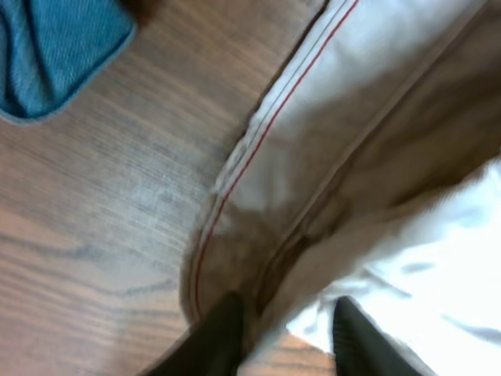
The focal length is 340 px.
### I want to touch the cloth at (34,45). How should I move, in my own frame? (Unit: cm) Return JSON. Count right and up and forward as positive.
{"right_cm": -6.5, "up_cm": 6.7, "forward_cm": 2.4}

